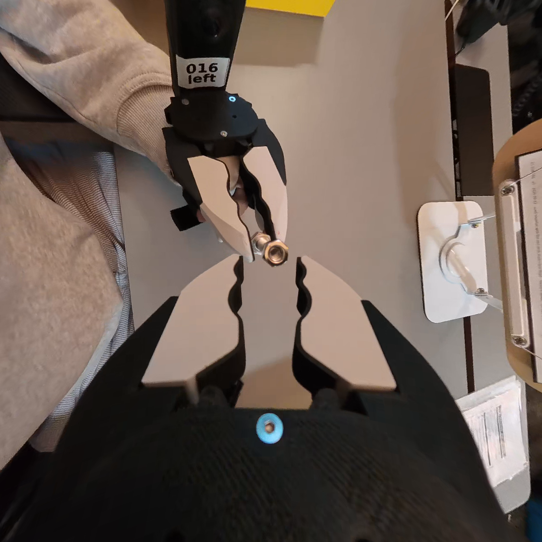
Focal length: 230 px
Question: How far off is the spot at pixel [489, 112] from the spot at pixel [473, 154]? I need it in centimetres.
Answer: The distance from the spot at pixel [473, 154] to the spot at pixel [489, 112] is 10.3 cm.

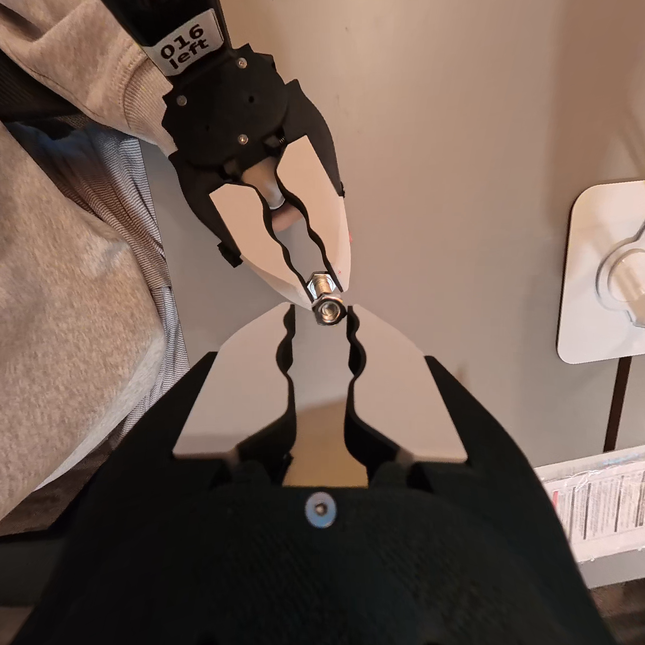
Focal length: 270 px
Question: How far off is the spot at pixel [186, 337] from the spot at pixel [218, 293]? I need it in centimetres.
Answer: The distance from the spot at pixel [218, 293] to the spot at pixel [186, 337] is 6.5 cm.

